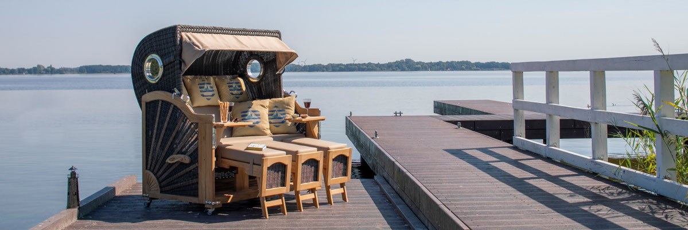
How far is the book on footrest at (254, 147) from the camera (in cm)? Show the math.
Edge pixels: (246, 146), (266, 147)
Physical size ≈ 16.2 cm
Size in the image = √((266 - 246)² + (147 - 146)²) = 20 px
Focal length ≈ 610 px
Depth = focal length × physical size / size in the image = 610 × 16.2 / 20 = 494.1 cm
